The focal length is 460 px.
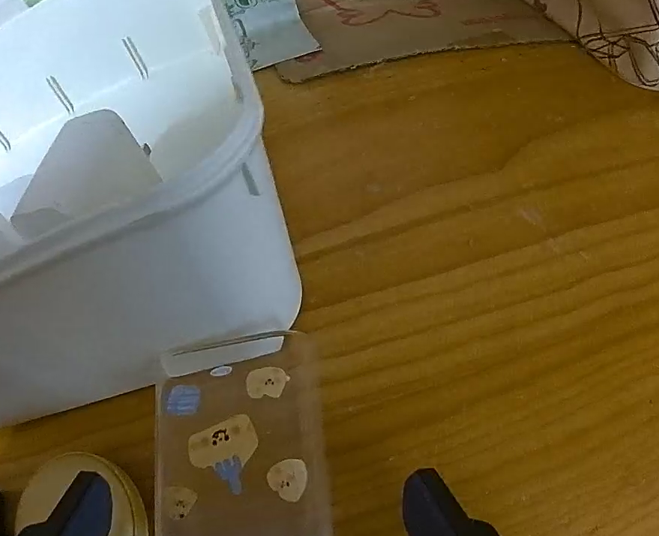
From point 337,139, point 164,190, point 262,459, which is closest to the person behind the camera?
point 164,190

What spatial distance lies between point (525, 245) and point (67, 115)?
0.967ft

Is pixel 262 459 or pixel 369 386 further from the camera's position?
pixel 369 386

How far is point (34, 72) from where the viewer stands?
0.245 m

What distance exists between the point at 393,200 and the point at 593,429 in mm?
112

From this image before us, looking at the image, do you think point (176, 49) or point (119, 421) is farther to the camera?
point (176, 49)

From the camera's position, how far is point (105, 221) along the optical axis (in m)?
0.080

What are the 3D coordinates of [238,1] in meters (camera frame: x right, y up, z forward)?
(-0.051, 0.179, 0.265)

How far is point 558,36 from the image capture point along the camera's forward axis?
0.244m

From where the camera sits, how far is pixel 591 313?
0.474 ft

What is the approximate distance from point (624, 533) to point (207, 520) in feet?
0.406

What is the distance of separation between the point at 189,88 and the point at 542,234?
0.211 meters

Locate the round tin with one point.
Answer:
[118,535]

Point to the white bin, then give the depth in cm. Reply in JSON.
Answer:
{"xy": [73, 317], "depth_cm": 10.1}

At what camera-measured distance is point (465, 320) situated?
150 mm

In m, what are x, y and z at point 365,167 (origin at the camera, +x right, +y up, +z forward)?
(0.016, 0.043, 0.197)

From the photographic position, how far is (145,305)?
0.107 metres

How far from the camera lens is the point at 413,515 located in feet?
0.320

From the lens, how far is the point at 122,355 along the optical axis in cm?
12.5
